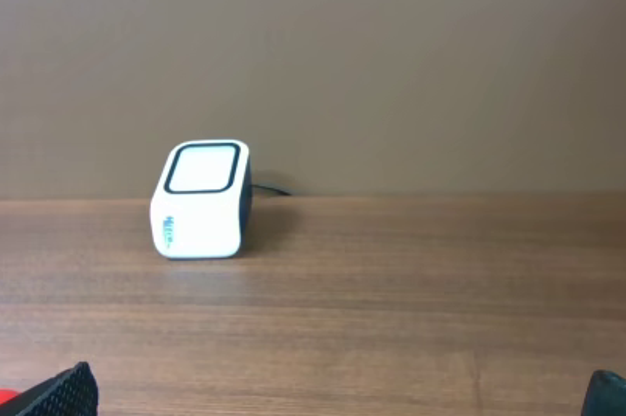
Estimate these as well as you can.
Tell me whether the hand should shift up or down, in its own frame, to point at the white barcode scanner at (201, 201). down
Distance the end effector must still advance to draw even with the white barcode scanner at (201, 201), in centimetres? 37.9 centimetres
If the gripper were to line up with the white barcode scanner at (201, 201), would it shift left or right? left
